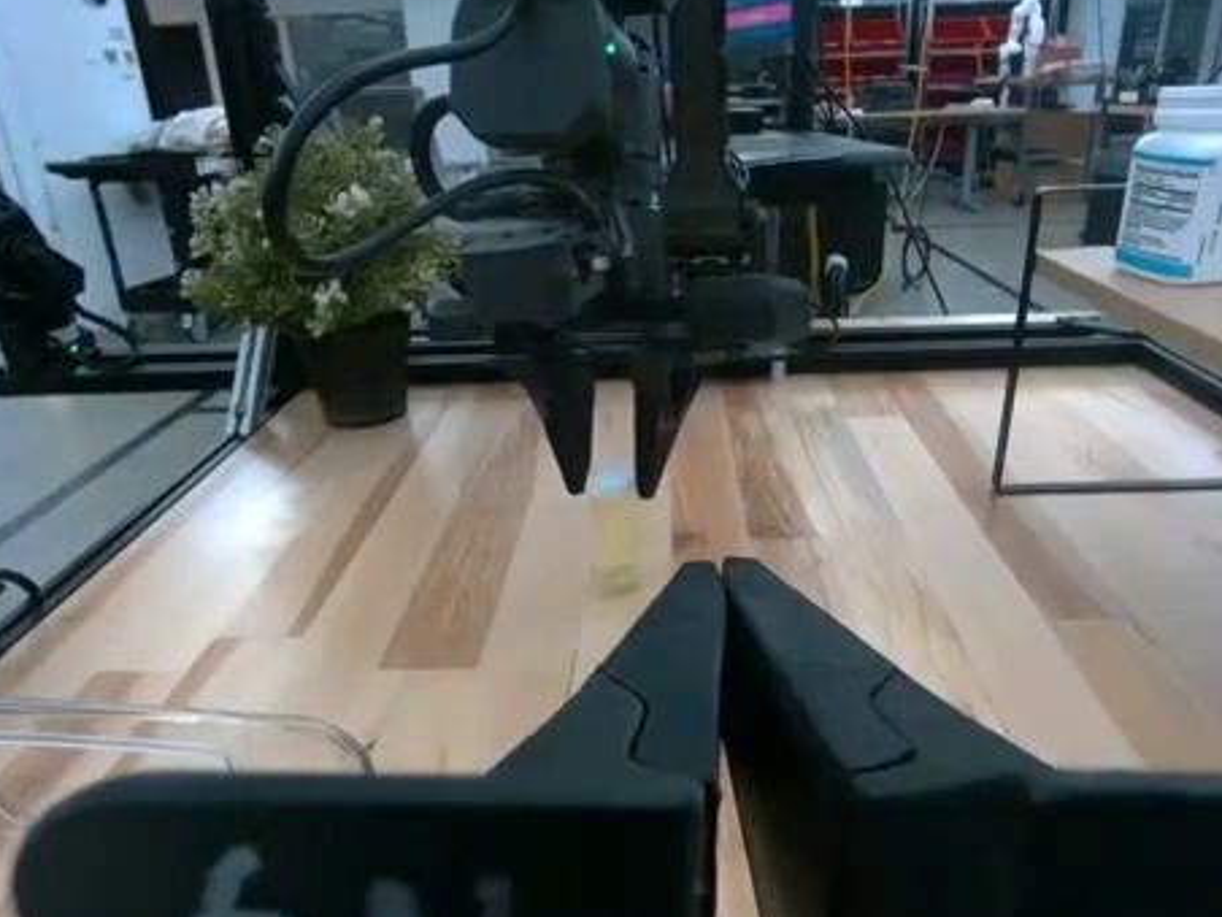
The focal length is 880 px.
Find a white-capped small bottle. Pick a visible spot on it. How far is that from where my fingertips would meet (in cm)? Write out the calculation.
Where the fingertips would meet: pixel (717, 598), depth ≈ 10.9 cm
White-capped small bottle: pixel (1193, 196), depth ≈ 38.0 cm
Ahead = object depth - fingertip depth = 38.0 - 10.9 = 27.1 cm
Right of the fingertips ≈ 23.4 cm
Down from the fingertips ≈ -12.8 cm
Straight-line distance = sqrt(ahead^2 + right^2 + down^2) = sqrt(27.1^2 + 23.4^2 + (-12.8)^2) = 38.0 cm
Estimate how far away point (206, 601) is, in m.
0.454
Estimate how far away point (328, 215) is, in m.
0.594
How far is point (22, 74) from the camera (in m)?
2.664
